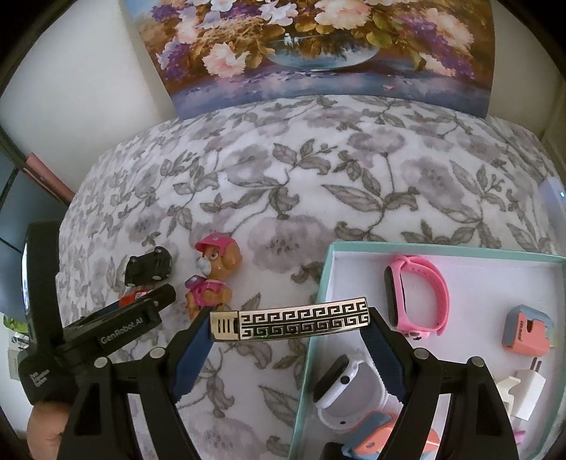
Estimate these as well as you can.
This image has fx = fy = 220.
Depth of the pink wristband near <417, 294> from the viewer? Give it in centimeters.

14.7 centimeters.

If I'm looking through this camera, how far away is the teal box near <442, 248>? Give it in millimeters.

131 millimeters.

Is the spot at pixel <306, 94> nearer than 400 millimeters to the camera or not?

Yes.

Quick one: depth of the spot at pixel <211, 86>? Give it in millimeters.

297 millimeters.

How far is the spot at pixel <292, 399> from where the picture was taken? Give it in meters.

0.142 meters.

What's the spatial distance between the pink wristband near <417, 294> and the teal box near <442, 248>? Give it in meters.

0.041 meters.

